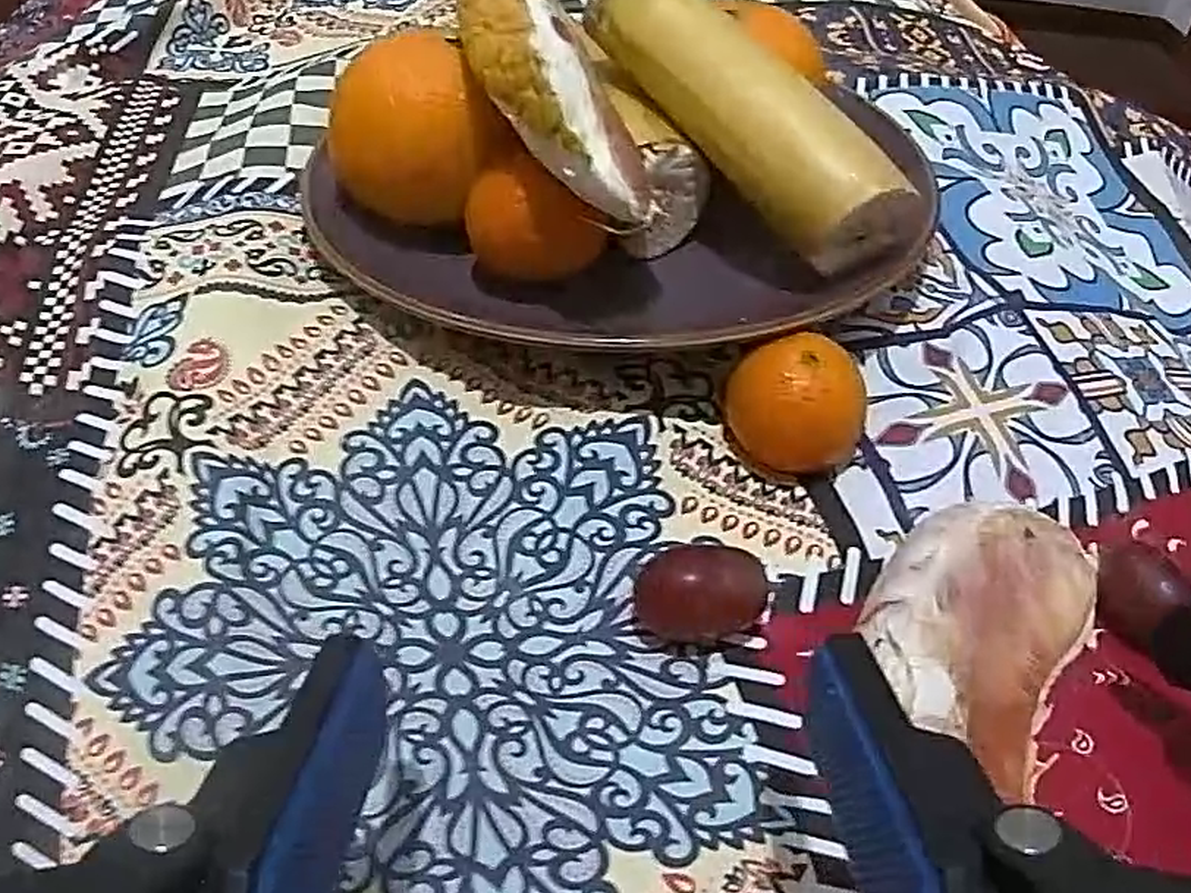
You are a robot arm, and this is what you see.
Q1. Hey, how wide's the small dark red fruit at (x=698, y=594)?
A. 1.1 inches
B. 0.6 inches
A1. A

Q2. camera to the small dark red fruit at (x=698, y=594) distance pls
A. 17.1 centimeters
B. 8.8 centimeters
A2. A

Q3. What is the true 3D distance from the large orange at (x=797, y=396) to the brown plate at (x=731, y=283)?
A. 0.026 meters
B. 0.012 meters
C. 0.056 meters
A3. C

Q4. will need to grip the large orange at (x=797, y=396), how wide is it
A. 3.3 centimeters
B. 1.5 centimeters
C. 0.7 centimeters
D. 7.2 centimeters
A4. A

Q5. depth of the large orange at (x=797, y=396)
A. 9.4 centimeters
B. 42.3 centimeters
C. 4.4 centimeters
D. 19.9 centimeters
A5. D

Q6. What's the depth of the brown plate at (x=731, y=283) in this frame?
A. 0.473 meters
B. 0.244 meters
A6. B

